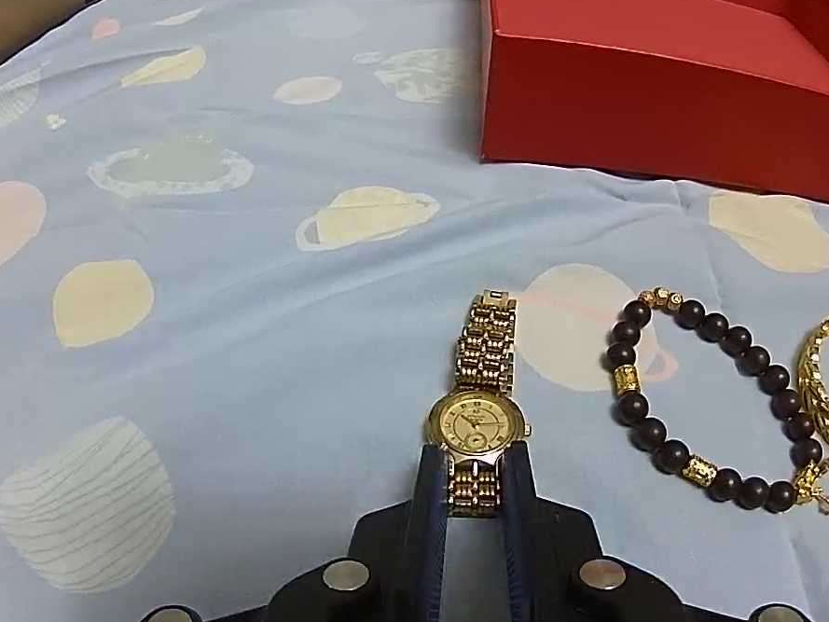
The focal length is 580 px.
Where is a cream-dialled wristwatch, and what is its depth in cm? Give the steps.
Pixel: (474, 421)
Edge pixels: (450, 392), (525, 421)
Size in pixels = sqrt((525 - 450)^2 + (421 - 392)^2) = 80 px
Actual size: about 1.9 cm
Distance = focal length * actual size / size in pixels = 580 * 1.9 / 80 = 13.8 cm
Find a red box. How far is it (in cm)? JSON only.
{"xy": [665, 80], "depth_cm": 16.9}
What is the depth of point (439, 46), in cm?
25.4
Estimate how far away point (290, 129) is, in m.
0.205
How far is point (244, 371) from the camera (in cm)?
14.0
